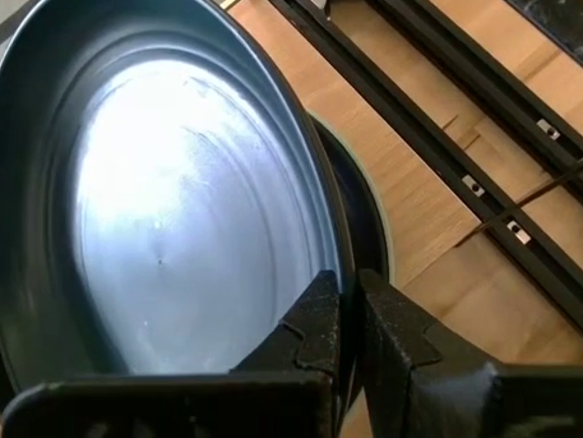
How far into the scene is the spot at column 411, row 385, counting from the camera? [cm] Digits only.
6.0
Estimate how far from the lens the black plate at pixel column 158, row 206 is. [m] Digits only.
0.163
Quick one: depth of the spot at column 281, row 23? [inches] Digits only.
10.1
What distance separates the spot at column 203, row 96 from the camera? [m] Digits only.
0.144
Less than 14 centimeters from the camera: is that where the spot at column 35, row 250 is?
no
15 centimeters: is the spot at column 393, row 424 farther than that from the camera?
no
